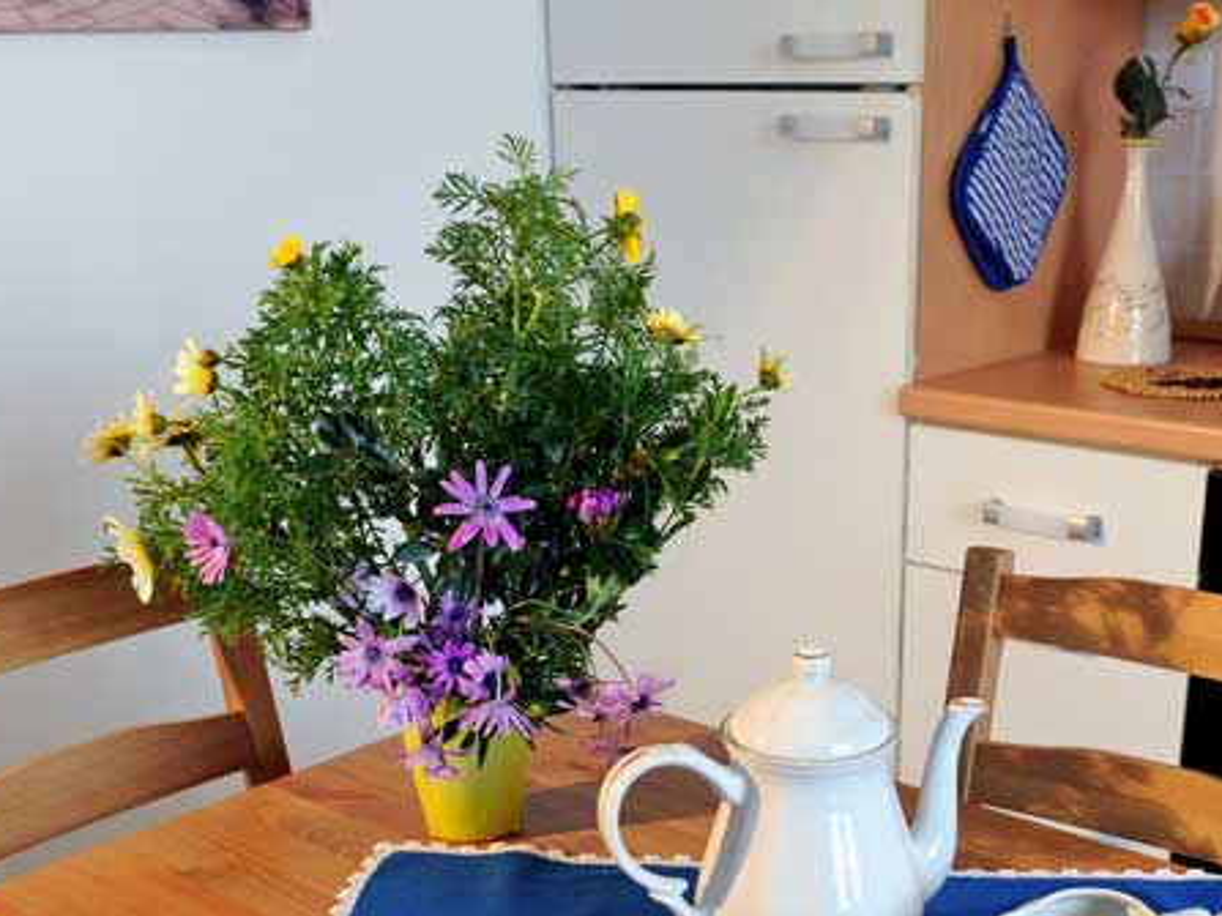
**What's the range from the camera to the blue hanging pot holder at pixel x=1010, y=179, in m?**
~2.58 meters

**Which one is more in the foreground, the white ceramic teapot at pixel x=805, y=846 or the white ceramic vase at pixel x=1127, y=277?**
The white ceramic teapot

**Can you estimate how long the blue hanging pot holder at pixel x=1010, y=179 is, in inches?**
~11 inches

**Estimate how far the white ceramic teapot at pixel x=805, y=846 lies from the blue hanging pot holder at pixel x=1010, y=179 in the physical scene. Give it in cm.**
~141 centimeters

